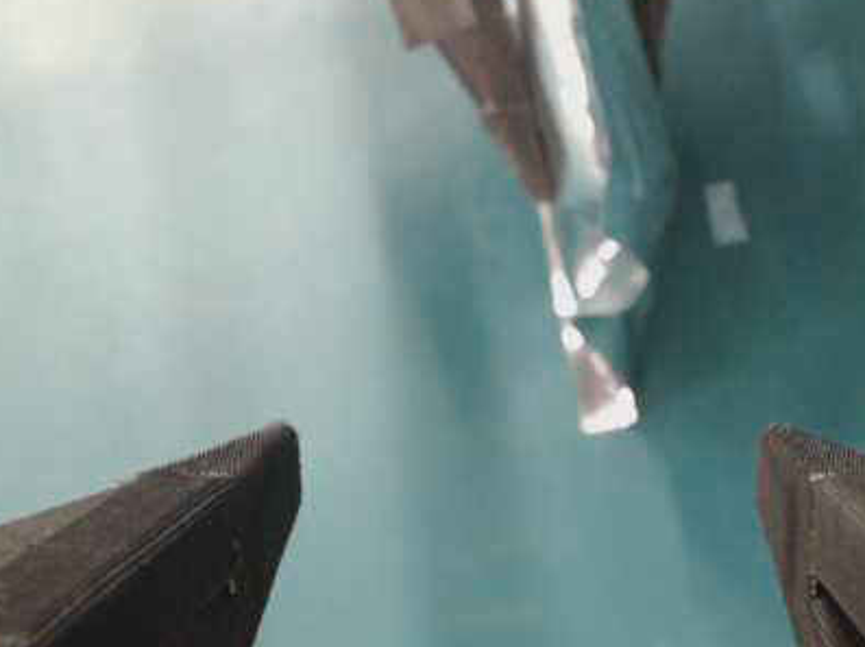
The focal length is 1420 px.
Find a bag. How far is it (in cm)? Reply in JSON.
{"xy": [598, 151], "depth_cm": 26.9}
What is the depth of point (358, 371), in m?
0.385
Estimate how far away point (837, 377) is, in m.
0.377
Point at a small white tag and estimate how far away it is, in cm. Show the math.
Position in the image: (728, 216)
Edge pixels: (718, 179), (732, 245)
Span in pixels = sqrt((732 - 718)^2 + (245 - 179)^2) = 67 px
Actual span ≈ 2.0 cm
Depth = focal length * actual span / span in pixels = 1420 * 2.0 / 67 = 42.4 cm
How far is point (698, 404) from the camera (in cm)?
37.7
